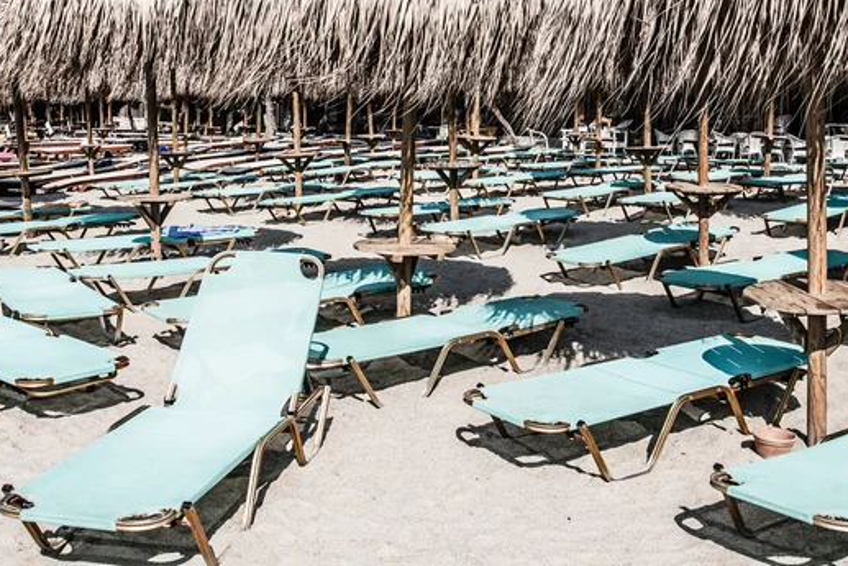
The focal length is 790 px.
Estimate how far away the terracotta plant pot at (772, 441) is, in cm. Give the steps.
Endpoints: (752, 437), (796, 437)
Physical size: about 19.5 cm
Size in pixels = 796 - 752 = 44 px
Distance = focal length * physical size / size in pixels = 790 * 19.5 / 44 = 350.1 cm
